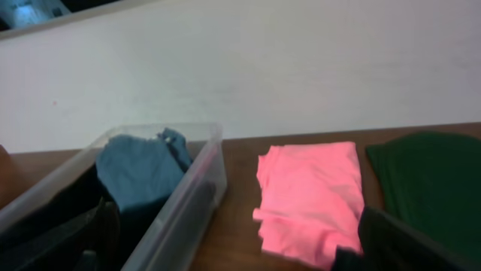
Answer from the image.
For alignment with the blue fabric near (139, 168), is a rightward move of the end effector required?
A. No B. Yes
A
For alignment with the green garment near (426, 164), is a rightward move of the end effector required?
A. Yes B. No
A
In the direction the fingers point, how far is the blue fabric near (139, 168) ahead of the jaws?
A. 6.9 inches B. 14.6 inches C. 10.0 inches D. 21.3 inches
C
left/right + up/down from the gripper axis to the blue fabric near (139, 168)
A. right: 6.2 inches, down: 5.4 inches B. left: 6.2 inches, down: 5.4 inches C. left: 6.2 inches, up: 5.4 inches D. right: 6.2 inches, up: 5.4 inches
B
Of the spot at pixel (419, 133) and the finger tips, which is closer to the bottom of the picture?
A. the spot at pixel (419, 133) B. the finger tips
B
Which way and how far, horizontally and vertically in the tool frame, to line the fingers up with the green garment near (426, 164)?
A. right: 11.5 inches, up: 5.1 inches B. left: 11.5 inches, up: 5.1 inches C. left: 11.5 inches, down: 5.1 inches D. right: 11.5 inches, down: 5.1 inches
D
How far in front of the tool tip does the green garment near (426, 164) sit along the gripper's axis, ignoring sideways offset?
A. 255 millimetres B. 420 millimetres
A
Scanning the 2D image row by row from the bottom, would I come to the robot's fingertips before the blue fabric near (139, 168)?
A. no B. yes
B
